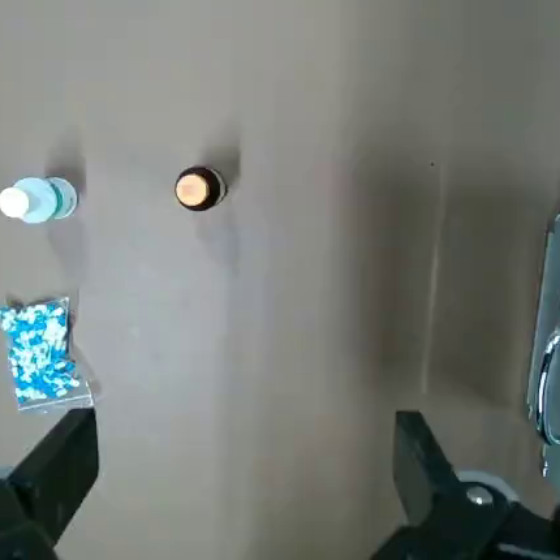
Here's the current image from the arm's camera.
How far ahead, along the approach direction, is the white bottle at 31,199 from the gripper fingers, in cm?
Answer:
About 33.5 centimetres, forward only.
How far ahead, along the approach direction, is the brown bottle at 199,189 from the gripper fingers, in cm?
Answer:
About 32.9 centimetres, forward only.
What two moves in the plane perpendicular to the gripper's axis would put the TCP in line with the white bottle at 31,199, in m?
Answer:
Go 0.232 metres to the left and 0.061 metres up.
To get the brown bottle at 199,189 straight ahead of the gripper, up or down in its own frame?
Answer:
Shift up.
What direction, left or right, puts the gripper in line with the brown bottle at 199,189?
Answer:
From what I can see, left.
